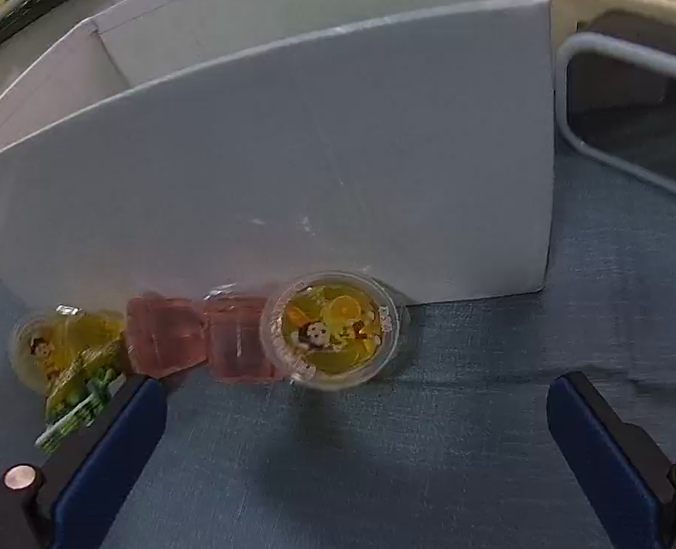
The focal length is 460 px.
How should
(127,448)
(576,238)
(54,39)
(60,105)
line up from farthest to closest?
(54,39) → (60,105) → (576,238) → (127,448)

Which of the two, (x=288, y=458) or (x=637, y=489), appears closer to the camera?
(x=637, y=489)

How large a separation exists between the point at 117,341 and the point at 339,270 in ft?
0.36

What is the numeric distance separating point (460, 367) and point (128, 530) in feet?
0.51

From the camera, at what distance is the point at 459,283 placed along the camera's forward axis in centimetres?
17.4

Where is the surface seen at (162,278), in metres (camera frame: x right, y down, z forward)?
(-0.077, 0.002, 0.192)

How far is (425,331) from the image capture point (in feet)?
0.59

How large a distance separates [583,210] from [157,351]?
0.672 ft

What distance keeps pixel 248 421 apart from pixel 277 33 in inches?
10.03

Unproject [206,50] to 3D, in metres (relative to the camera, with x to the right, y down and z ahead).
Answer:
(-0.100, -0.166, 0.304)

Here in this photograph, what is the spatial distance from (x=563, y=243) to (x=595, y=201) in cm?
3.2

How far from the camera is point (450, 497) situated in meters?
0.14

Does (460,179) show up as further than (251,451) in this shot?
No

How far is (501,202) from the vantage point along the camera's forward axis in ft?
0.45

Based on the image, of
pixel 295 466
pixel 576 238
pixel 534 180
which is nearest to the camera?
pixel 534 180

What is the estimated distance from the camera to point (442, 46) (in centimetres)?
9.8

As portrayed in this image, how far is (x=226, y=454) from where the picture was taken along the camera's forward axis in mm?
171

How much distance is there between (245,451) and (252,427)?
1.0 centimetres

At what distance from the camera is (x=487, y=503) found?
133mm

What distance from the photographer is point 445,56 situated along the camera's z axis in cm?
10.0

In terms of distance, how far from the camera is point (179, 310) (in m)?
0.20

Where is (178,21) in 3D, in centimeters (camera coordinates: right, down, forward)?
(-12.0, -18.4, 28.7)
